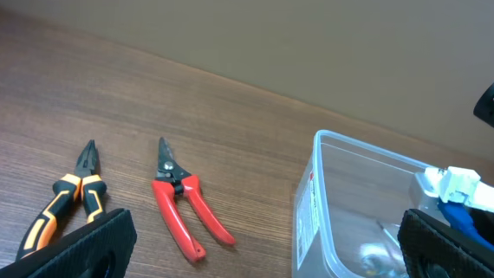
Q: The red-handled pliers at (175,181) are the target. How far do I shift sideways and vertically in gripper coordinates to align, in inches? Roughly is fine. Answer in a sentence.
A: To center the red-handled pliers at (175,181) on the tool axis, the gripper moves 4 inches to the left and 5 inches down.
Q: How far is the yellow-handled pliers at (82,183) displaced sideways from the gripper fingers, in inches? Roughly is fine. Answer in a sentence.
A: I need to move sideways to line up with the yellow-handled pliers at (82,183), and the move is 7 inches to the left.
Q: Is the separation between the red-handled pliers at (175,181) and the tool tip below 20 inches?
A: Yep.
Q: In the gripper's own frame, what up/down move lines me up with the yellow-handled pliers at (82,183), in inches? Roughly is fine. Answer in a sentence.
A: The TCP, moving up or down in the gripper frame to center on the yellow-handled pliers at (82,183), needs to go 4 inches down.
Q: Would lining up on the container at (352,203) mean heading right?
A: Yep.
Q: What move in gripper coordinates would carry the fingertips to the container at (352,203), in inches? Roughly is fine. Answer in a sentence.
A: In the gripper's own frame, the offset from the fingertips to the container at (352,203) is 4 inches to the right, 7 inches down and 8 inches forward.
